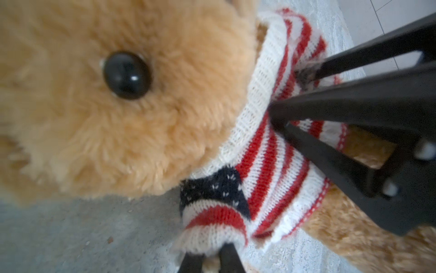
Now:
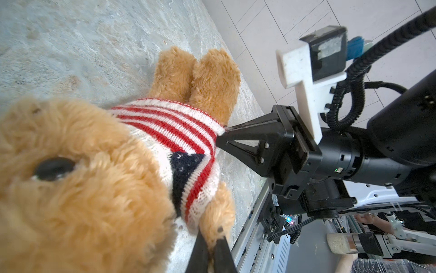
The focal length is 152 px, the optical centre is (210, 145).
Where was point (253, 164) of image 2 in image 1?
moved
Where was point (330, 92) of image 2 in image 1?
moved
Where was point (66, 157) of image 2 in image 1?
moved
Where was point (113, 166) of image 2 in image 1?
moved
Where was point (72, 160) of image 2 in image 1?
moved
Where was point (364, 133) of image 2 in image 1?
moved
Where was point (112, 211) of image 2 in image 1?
moved
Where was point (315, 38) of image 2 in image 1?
moved
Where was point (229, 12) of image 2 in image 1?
out of view
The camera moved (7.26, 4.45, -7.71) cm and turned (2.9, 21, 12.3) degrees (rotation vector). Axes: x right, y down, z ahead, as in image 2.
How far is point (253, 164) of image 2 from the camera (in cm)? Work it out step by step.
Match in image 1: it moved, so can't triangulate
Estimated depth ~ 19.5 cm
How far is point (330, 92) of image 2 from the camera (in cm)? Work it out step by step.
Match in image 1: it moved, so can't triangulate
Estimated depth ~ 13.9 cm
